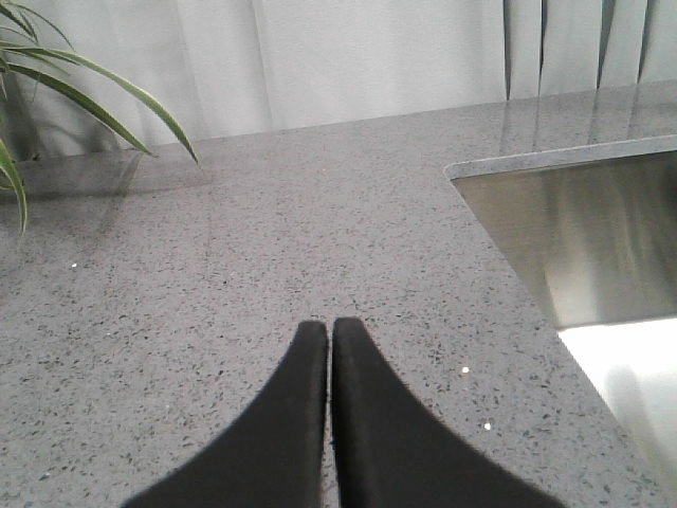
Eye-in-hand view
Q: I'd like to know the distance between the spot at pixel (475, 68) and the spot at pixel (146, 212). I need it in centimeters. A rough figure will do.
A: 40cm or so.
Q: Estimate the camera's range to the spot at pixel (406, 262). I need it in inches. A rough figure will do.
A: Around 13in.
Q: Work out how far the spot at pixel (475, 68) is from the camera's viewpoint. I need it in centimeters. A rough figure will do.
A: The spot at pixel (475, 68) sits about 61cm away.
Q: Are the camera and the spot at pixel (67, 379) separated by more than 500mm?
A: No.
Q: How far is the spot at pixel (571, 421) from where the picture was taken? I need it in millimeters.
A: Its depth is about 213mm.
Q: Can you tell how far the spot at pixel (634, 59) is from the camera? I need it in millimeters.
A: Depth: 611mm.
